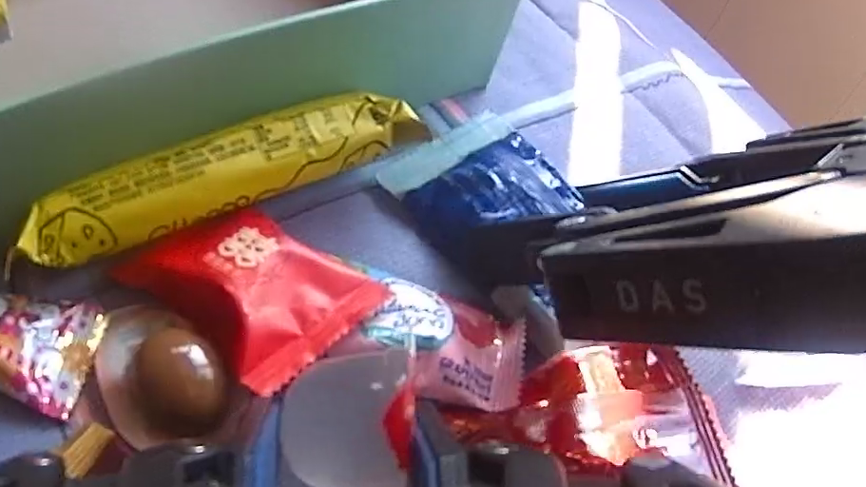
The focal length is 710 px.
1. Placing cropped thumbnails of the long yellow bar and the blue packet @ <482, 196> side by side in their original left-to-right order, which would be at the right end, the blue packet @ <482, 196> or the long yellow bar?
The blue packet
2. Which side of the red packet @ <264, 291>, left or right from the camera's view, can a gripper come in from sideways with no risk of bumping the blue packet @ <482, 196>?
Left
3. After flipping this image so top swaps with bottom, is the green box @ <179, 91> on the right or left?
Left
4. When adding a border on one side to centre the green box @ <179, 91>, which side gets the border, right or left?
Left
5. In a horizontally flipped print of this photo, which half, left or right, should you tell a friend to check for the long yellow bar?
Right
